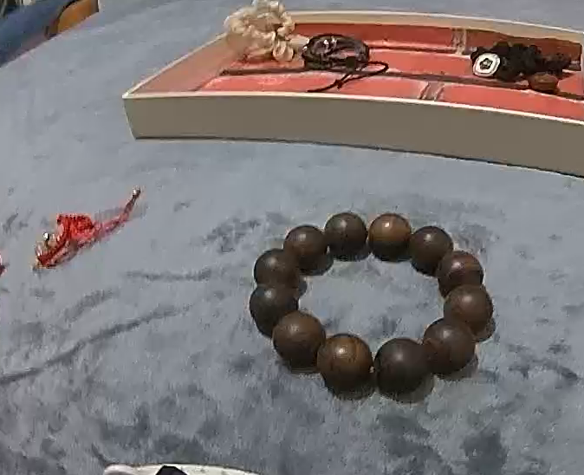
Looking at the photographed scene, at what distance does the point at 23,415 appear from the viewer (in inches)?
7.58

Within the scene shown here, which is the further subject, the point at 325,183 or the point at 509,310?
the point at 325,183

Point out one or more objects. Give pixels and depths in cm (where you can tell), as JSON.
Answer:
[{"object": "tray", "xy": [376, 130], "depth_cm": 31.2}, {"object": "wooden bead bracelet", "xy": [373, 303]}]

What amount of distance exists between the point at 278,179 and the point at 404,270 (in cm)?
10.5

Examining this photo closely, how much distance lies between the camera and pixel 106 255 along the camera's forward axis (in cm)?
27.0

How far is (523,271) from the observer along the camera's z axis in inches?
8.61

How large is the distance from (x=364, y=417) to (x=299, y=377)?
0.094 feet

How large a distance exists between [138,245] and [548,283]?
199 mm

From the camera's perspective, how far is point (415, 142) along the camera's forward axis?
306 mm

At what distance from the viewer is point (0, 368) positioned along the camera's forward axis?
0.219m

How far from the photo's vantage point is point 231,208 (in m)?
0.286

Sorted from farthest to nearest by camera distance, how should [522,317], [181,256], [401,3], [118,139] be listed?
[401,3] → [118,139] → [181,256] → [522,317]

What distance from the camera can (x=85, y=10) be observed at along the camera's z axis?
6.109 feet

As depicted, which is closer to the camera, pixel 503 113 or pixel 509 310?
pixel 509 310

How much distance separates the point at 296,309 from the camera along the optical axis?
0.666 ft

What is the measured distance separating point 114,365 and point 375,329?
0.106 metres

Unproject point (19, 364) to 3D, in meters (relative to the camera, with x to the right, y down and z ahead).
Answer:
(-0.127, 0.051, 0.217)

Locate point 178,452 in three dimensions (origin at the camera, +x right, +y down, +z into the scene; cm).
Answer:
(-4.2, 7.1, 17.1)
